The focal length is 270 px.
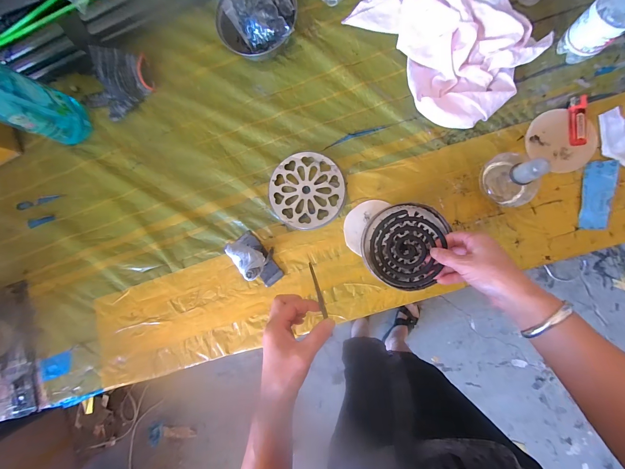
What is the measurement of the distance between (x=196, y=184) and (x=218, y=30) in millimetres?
278

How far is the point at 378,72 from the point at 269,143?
24.1 centimetres

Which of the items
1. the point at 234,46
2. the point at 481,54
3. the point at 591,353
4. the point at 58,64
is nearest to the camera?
the point at 591,353

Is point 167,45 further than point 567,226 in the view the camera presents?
Yes

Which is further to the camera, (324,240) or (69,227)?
(69,227)

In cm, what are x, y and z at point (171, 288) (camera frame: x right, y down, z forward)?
(-27.5, 10.4, 52.3)

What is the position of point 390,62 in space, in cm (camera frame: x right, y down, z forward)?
(14.3, -31.7, 49.5)

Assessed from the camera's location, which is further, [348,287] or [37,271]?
[37,271]

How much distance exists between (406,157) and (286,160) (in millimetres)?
220

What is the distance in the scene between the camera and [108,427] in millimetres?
1189

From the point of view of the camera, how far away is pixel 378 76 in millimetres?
498

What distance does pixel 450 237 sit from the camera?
1.307 ft

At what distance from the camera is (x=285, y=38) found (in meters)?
0.465

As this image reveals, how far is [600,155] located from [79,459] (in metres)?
2.155

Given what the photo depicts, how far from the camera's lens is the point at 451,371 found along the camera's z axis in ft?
3.673

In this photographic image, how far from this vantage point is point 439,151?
48.0 centimetres

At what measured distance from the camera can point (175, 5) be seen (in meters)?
0.523

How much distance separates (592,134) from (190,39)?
735 millimetres

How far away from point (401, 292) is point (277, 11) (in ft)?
1.708

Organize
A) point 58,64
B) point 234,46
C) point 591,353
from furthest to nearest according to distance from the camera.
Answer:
point 58,64
point 234,46
point 591,353

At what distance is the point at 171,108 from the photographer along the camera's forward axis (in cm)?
53.6

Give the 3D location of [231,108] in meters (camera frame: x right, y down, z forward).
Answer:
(-0.158, -0.244, 0.521)

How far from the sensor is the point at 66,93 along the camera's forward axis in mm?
555
